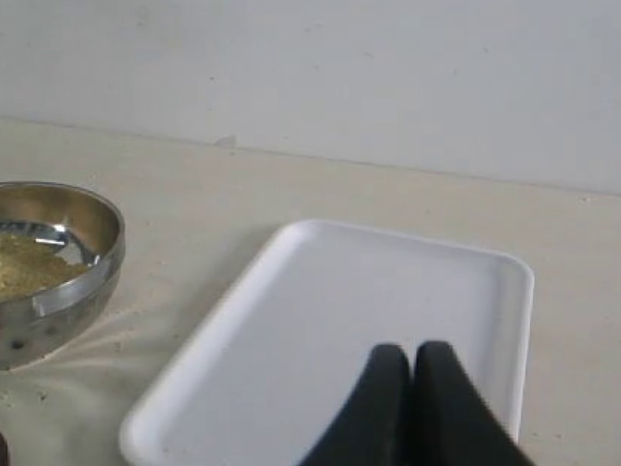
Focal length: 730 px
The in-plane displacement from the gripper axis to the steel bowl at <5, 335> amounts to 205 mm left and 123 mm down.
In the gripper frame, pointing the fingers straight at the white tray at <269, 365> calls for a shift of 84 mm left and 173 mm down.
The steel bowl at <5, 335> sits 330 mm from the gripper's fingertips.
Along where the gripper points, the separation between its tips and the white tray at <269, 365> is 274 mm.
